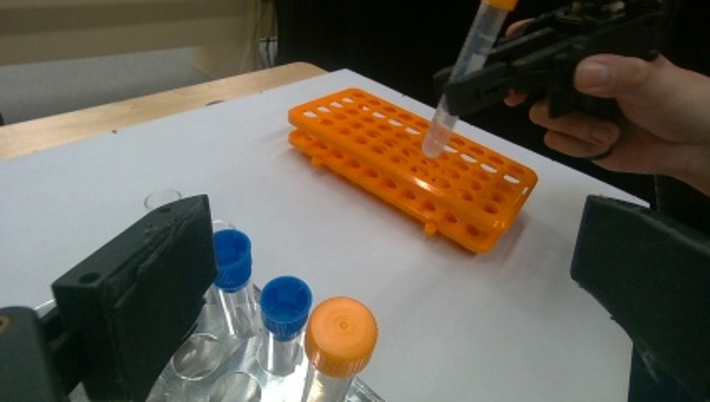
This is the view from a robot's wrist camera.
1. Tapping the orange rack @ (463, 190) on its right edge sends it which way, away from the centre or toward the centre of the image?
toward the centre
2. In an unaltered print of this photo, which half, left or right, should you tell a friend to check for the part of the orange rack @ (463, 190)?
right
